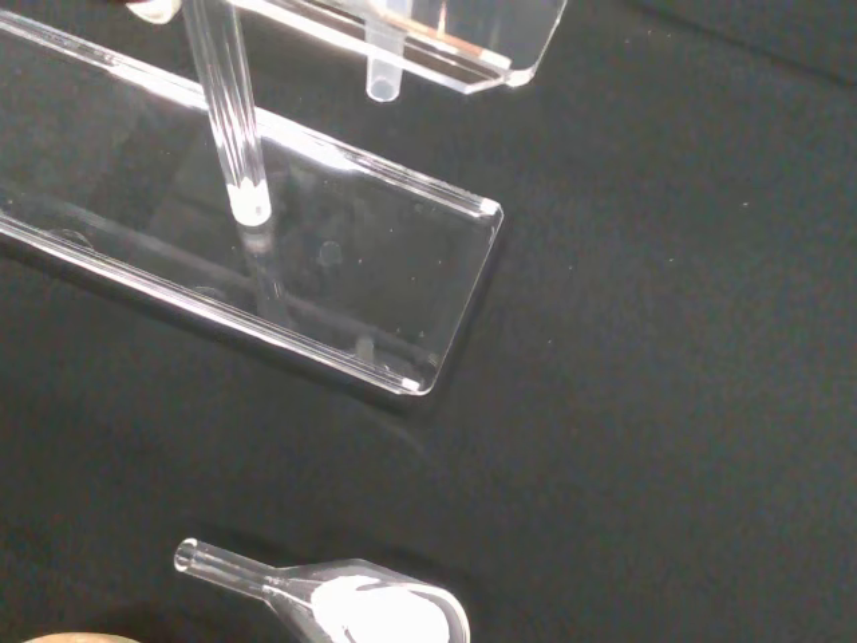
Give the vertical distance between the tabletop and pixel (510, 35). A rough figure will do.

7 in

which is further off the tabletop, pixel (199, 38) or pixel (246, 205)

pixel (199, 38)

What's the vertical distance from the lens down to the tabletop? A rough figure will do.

12 in

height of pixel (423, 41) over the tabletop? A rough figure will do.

7 in

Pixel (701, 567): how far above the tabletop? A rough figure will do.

0 in

